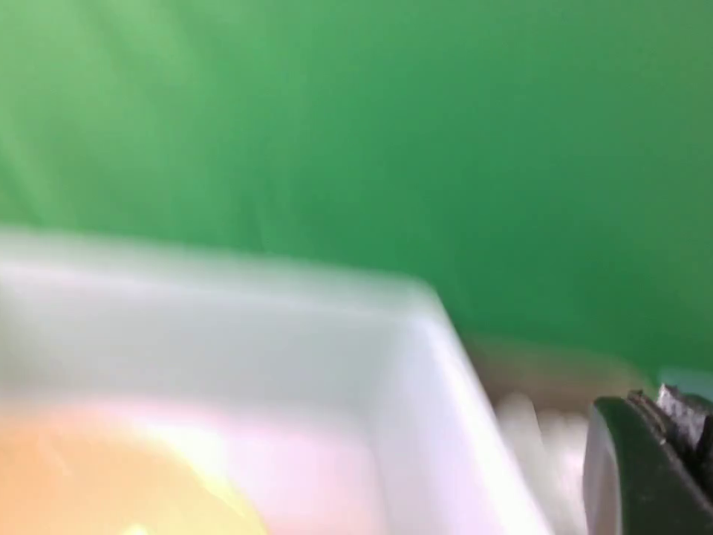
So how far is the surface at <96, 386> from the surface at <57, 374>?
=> 1.1 inches
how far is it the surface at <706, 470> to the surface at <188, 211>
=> 21.2 inches
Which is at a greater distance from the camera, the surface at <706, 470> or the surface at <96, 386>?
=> the surface at <96, 386>
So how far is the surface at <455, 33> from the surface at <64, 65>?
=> 11.8 inches
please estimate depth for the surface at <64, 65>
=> 21.0 inches
